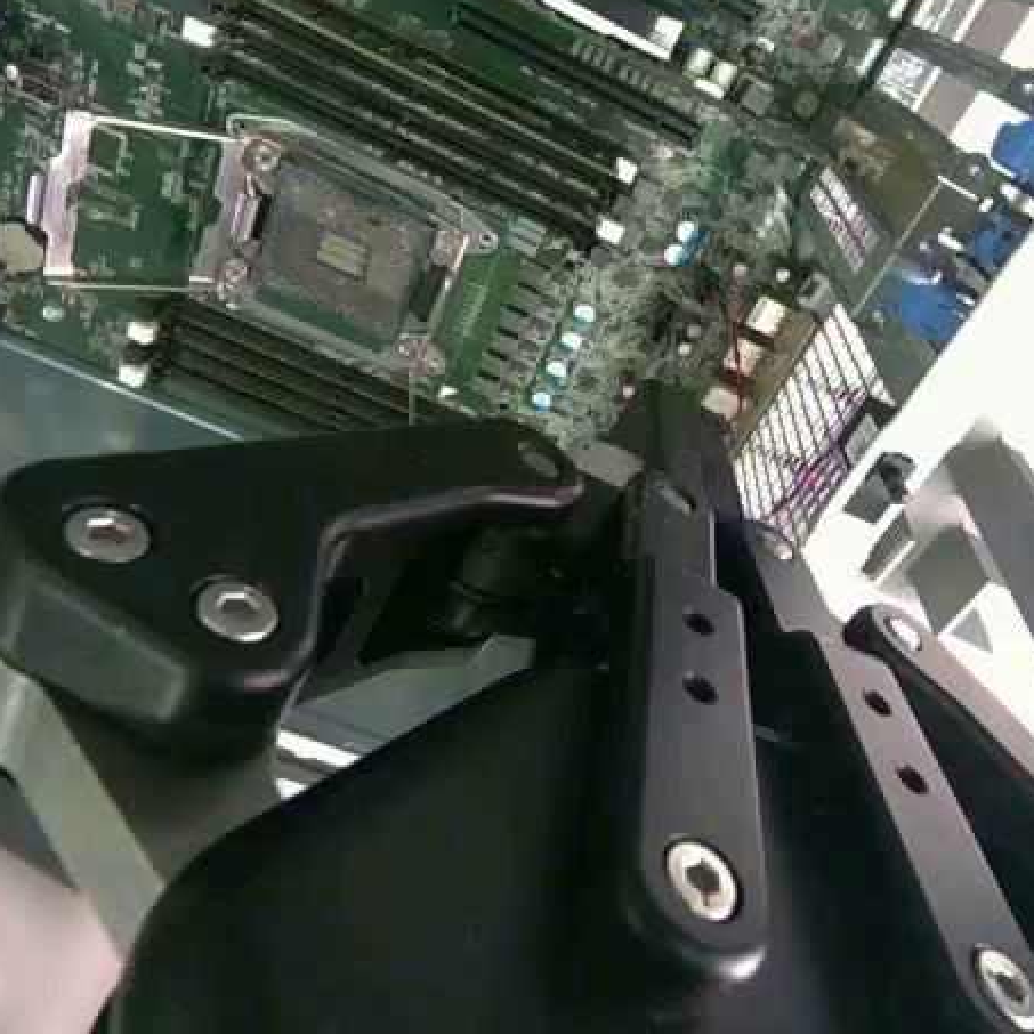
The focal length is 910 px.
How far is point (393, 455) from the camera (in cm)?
10.2
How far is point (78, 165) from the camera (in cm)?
28.2
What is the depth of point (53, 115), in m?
0.32
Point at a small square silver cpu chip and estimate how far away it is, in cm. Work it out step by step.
Position in the image: (343, 256)
Edge pixels: (264, 229), (411, 290)
Apparent size = √((411 − 264)² + (290 − 229)²) = 159 px
True size ≈ 5.8 cm
Distance = focal length × true size ÷ apparent size = 910 × 5.8 ÷ 159 = 33.2 cm
